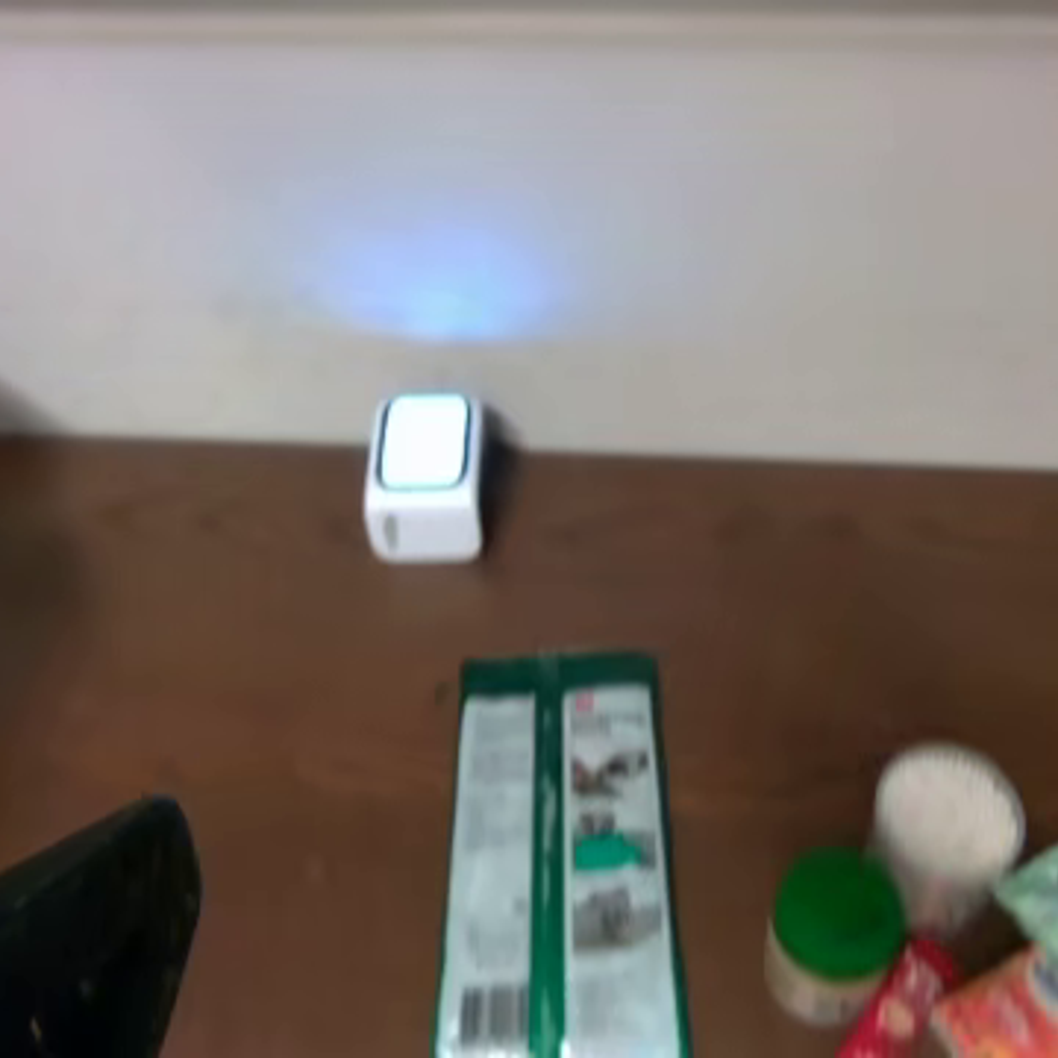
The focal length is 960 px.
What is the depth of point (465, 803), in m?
0.605
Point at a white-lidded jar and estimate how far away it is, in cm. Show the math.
Position in the image: (947, 809)
Edges: (887, 863), (1018, 797)
Size in pixels = sqrt((1018 - 887)^2 + (863 - 797)^2) = 147 px
Real size: about 8.4 cm
Depth = focal length * real size / size in pixels = 960 * 8.4 / 147 = 54.9 cm
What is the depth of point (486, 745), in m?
0.636
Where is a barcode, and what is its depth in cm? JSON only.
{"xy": [489, 1003], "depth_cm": 51.8}
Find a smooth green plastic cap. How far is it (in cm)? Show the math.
Position in the image: (836, 900)
Edges: (840, 850), (840, 980)
Size in pixels = 980 - 850 = 130 px
Real size: about 6.2 cm
Depth = focal length * real size / size in pixels = 960 * 6.2 / 130 = 45.8 cm
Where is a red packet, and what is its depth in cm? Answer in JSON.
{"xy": [915, 985], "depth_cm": 51.6}
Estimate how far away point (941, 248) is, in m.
0.704
